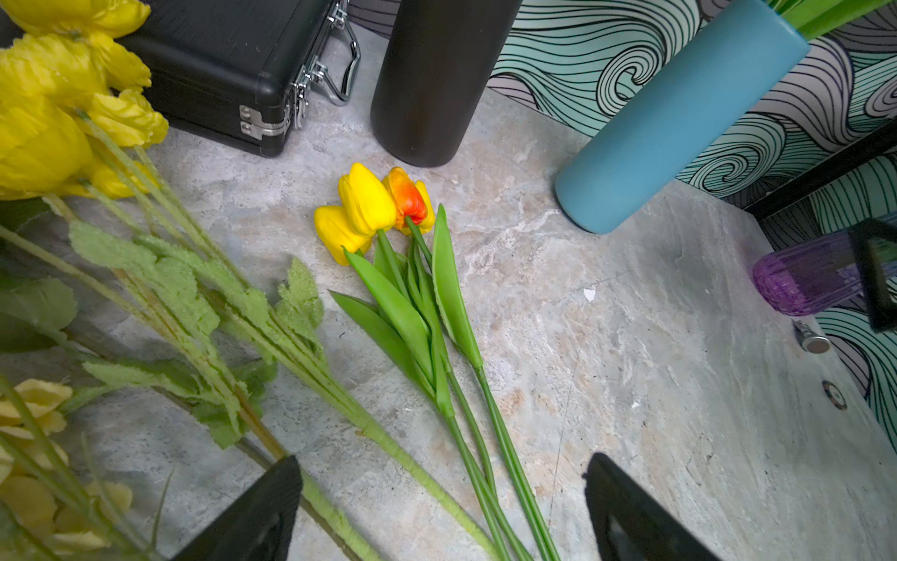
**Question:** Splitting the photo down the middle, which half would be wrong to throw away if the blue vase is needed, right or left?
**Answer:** Right

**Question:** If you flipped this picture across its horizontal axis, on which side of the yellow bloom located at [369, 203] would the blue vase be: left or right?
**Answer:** Right

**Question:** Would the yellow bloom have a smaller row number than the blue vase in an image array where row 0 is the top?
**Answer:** No

